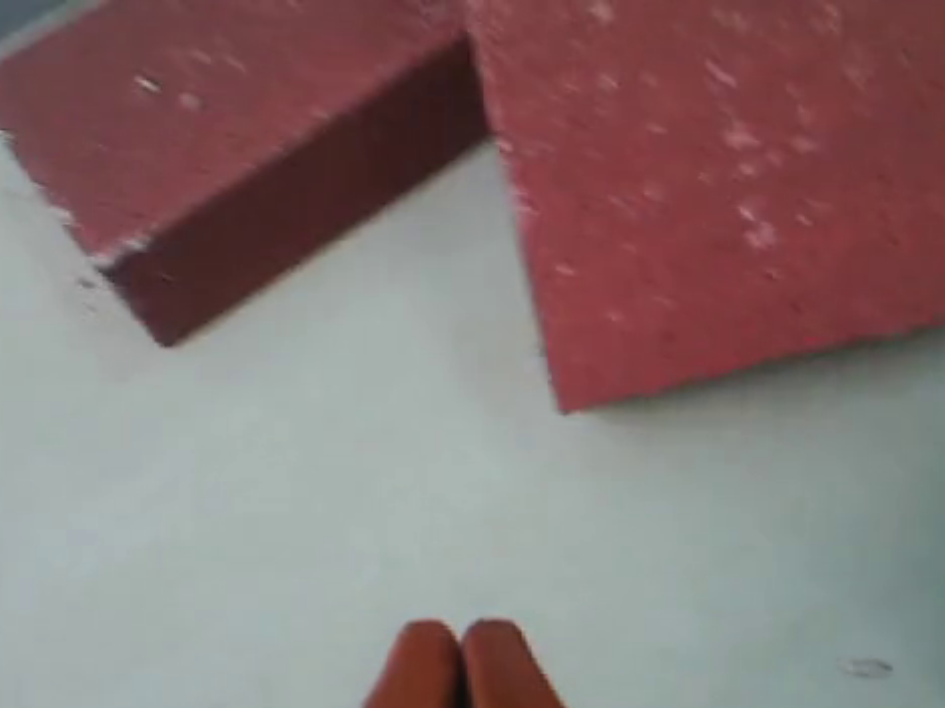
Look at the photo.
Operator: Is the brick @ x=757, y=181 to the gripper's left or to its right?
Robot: Right
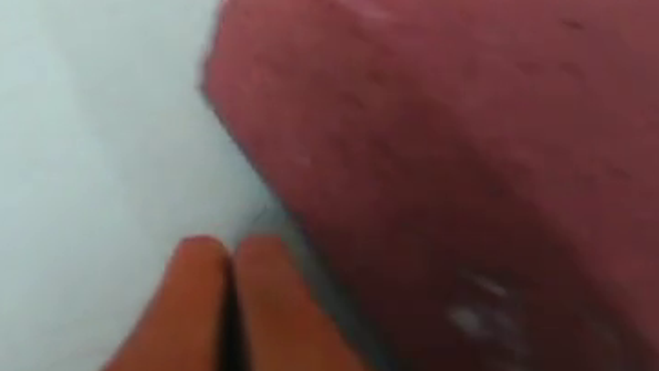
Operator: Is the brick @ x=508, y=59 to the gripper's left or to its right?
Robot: Right
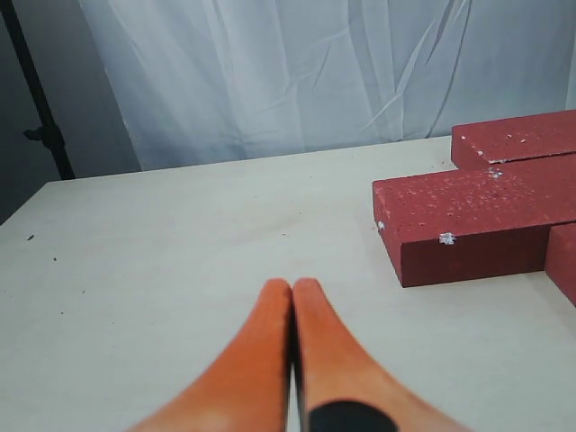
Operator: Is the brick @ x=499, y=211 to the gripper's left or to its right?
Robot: Right
